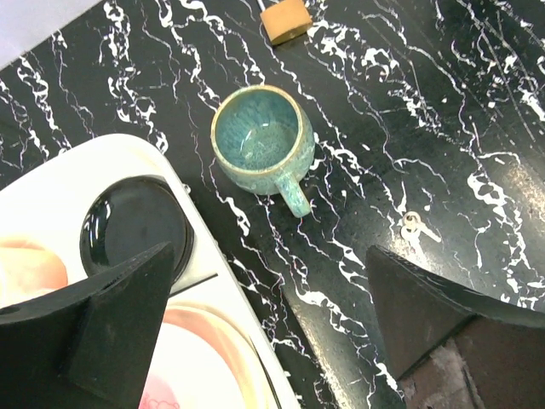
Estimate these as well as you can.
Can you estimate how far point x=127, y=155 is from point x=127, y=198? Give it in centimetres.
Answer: 6.8 centimetres
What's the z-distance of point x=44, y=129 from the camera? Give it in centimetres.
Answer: 47.6 centimetres
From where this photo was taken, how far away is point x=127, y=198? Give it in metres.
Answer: 0.409 metres
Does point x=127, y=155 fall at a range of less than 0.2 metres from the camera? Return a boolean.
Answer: false
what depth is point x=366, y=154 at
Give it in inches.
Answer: 15.0 inches
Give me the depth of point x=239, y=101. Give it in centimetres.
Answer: 34.7 centimetres
